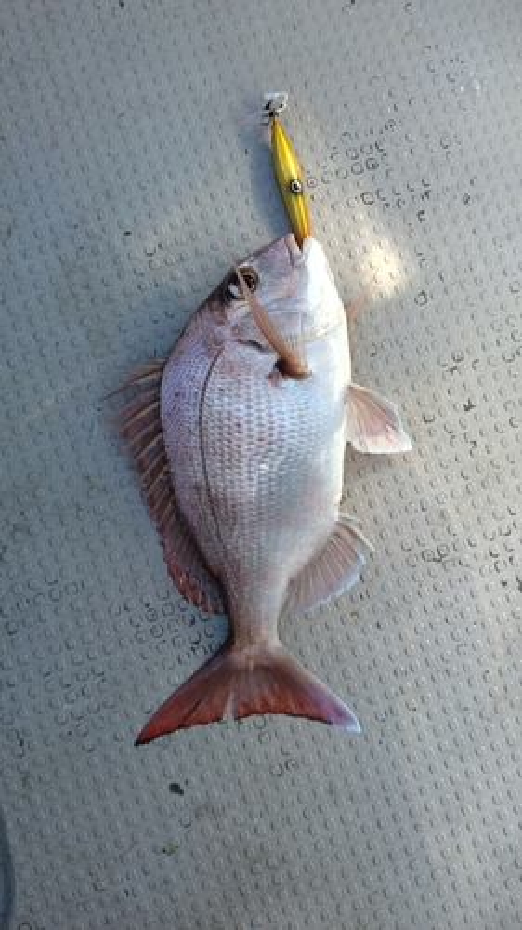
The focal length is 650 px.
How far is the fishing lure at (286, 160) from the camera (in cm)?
47.3
